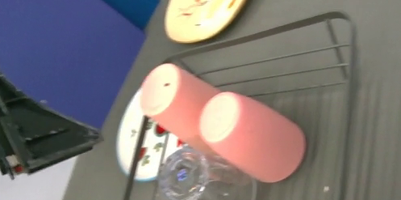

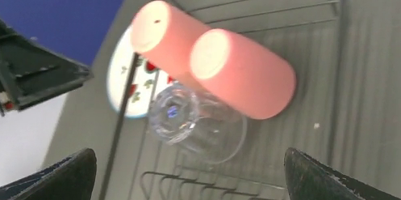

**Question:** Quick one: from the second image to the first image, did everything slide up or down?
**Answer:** down

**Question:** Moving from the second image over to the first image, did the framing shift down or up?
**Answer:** up

